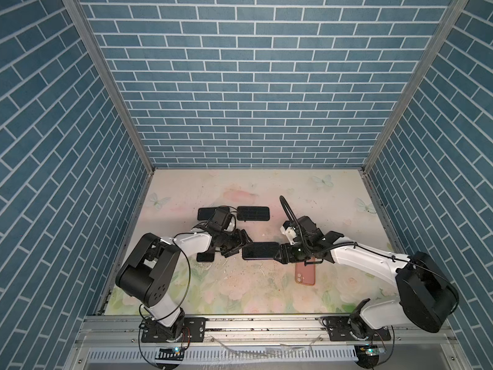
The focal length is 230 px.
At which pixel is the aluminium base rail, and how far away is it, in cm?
(246, 340), 74.3 cm
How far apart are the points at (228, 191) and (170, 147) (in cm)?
38.0
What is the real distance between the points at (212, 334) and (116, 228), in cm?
58.4
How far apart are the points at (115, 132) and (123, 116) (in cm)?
8.8
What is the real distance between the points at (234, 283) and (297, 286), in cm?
23.6
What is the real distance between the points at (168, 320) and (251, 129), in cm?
82.6
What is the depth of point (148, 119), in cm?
104.2
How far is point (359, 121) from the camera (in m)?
1.058
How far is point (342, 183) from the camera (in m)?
1.189
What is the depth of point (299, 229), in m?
0.694
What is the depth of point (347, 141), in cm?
114.3
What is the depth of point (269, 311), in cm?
79.3
